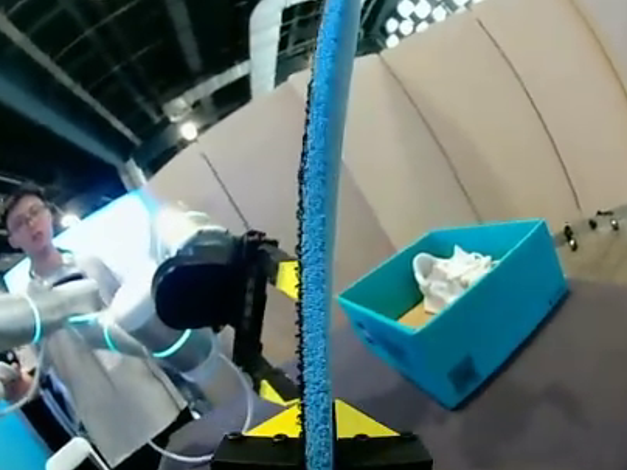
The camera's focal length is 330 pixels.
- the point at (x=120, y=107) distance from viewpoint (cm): 475.8
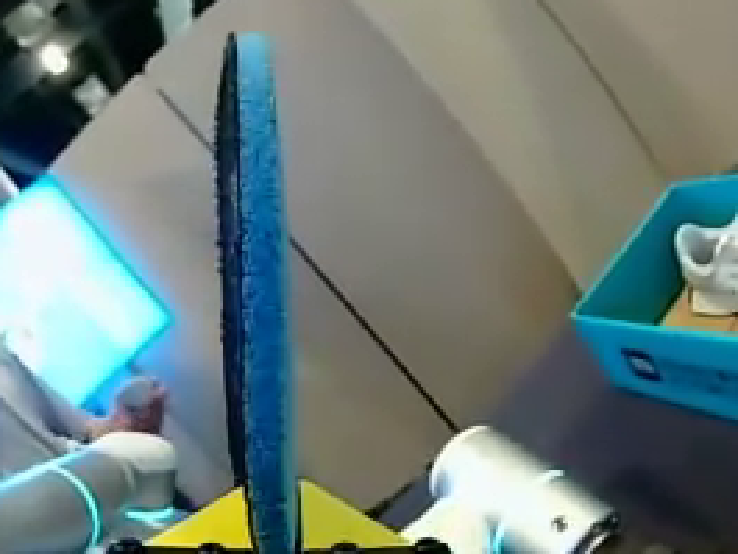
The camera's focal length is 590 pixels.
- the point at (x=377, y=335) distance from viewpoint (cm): 204.3
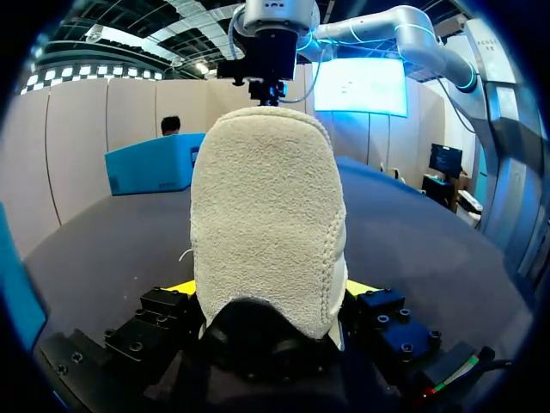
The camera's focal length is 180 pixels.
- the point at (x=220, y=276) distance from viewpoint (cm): 6.1
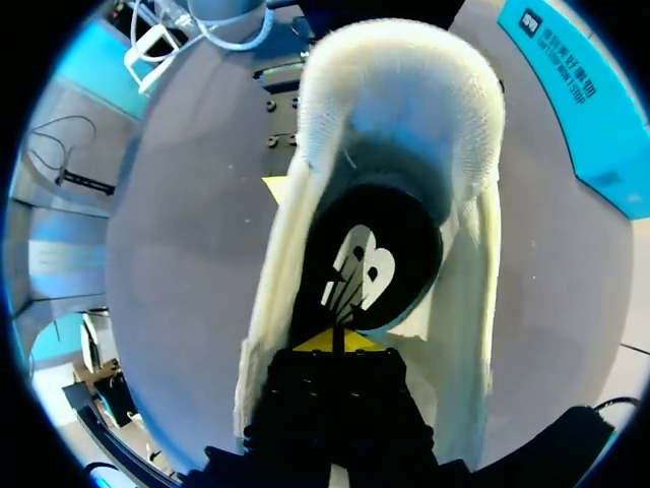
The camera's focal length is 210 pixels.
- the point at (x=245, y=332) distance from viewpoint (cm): 15.0
